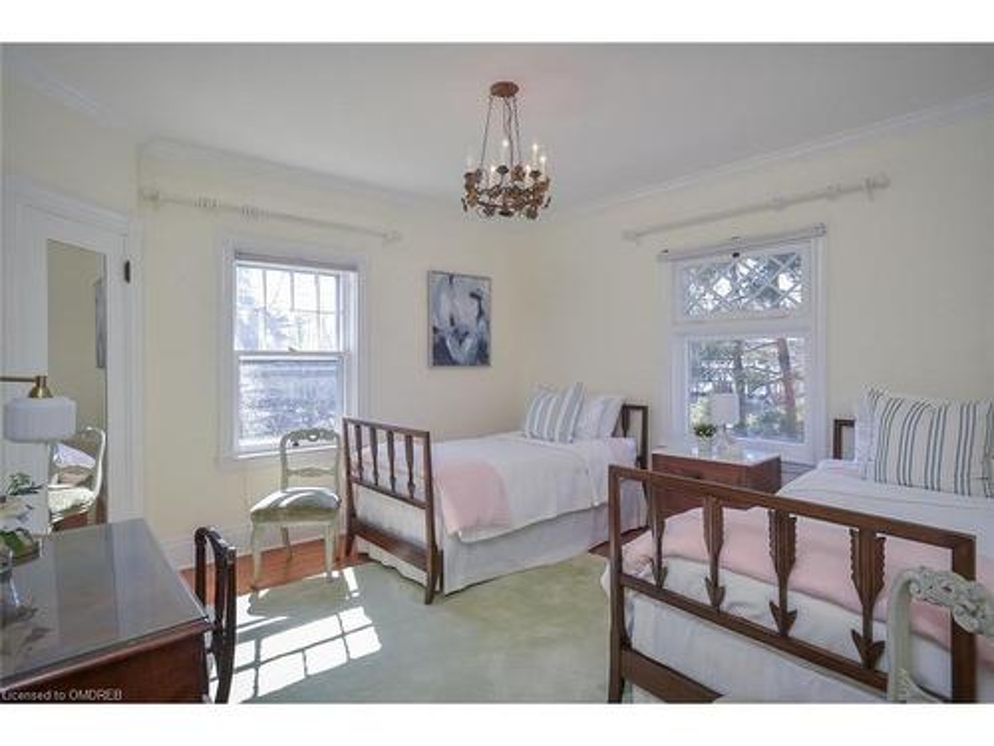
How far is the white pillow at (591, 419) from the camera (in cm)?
407.8
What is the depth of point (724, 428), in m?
3.465
